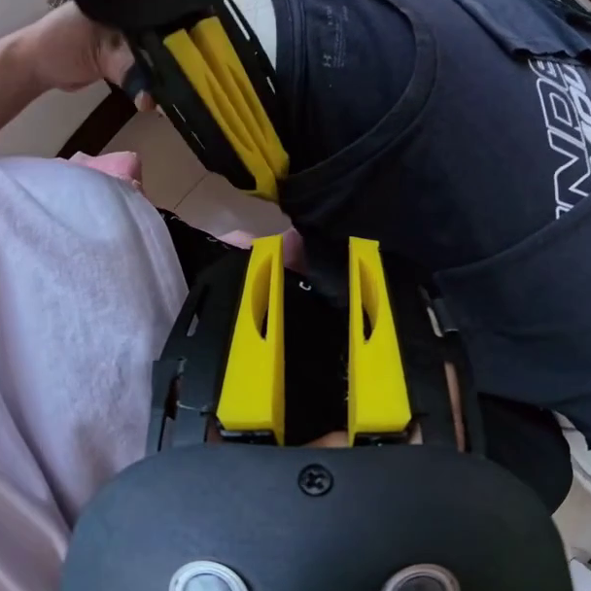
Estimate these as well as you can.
From the camera, how far is the spot at pixel [506, 118] in centimeters? Leave out the unit. Answer: 12.6
Does the gap between the lens and the spot at pixel [435, 88] exceed 5 centimeters? Reply YES or NO. Answer: YES
If I'm looking through this camera, how far away is the spot at pixel [422, 138] in centimeters? Leave out the unit. Answer: 13.4
Say the depth of the spot at pixel [549, 276]. [centimeters] Leave out the unit. Answer: 13.0
depth of the spot at pixel [537, 325]
[centimeters] Leave out the unit. Answer: 13.6
Is the spot at pixel [323, 133] more than 7 centimeters from where the picture was taken? Reply YES or NO. Answer: YES
how far apart the spot at pixel [469, 118] and the spot at pixel [549, 276]
[centimeters] Leave out the unit. Answer: 11.8
Estimate the camera's range to the spot at pixel [469, 118]. [centimeters] Leave out the unit. Answer: 12.8
